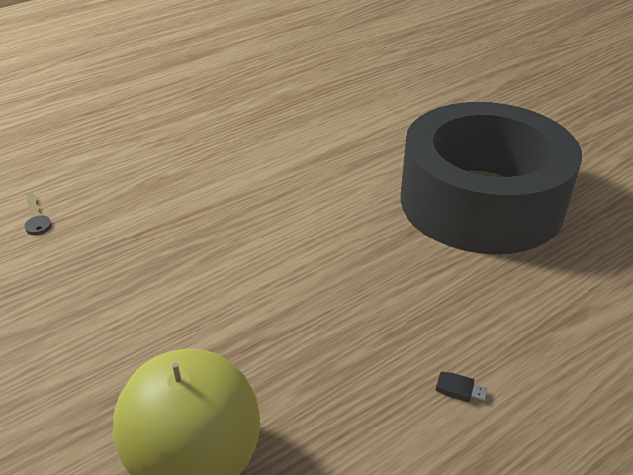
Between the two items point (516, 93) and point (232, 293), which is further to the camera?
point (516, 93)

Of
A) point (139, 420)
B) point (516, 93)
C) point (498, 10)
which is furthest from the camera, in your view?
point (498, 10)

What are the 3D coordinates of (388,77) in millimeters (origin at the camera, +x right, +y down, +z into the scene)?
(66, -147, 631)

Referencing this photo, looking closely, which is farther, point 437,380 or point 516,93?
point 516,93

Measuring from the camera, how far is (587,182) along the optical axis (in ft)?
1.654

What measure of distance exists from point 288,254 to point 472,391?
0.149 metres

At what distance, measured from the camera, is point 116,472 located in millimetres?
325

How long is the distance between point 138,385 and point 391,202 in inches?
9.85

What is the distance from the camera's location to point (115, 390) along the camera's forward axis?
362mm

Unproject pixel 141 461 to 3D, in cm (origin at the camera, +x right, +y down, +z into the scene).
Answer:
(-7.3, 9.4, 28.1)

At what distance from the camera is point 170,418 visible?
0.280m

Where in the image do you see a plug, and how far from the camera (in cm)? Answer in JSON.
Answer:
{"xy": [459, 387], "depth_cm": 35.8}

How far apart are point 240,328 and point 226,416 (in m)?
0.111

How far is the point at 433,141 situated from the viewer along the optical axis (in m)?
0.470

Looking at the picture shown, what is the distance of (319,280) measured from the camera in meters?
0.426

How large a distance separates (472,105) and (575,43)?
0.254m

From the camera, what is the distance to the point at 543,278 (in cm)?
42.8

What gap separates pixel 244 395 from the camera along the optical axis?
300 mm

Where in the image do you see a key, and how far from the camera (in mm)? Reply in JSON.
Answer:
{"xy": [36, 219], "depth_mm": 469}
